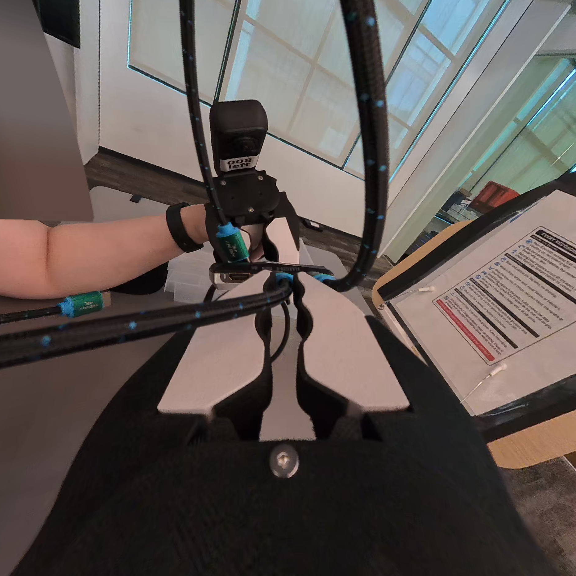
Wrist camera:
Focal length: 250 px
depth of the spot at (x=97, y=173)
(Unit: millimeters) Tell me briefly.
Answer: The estimated depth of the spot at (x=97, y=173) from the camera is 2077 mm.
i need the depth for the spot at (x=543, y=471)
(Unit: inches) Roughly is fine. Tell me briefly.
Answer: Along the camera's viewing axis, the spot at (x=543, y=471) is 64 in out.
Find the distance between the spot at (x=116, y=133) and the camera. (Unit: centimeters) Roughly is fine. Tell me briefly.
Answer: Looking through the camera, the spot at (x=116, y=133) is about 229 cm away.
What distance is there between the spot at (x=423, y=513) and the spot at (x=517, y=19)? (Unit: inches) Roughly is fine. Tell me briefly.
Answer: The real-world distance between the spot at (x=423, y=513) and the spot at (x=517, y=19) is approximately 165 in.
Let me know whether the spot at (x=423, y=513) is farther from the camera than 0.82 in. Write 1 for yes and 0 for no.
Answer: 1
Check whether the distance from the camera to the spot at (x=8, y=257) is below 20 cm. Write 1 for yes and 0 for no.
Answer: 0
